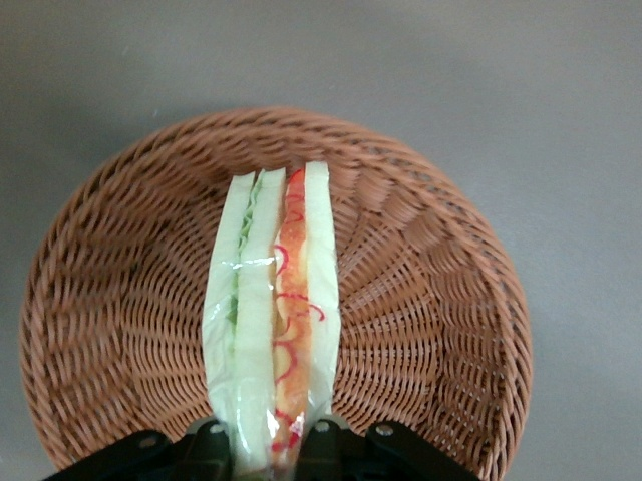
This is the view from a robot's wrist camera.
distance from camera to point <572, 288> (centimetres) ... 26.0
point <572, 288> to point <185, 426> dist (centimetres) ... 28.3
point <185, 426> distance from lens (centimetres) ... 27.1
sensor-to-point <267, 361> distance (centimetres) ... 11.9
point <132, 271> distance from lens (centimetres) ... 25.6
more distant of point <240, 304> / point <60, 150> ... point <60, 150>
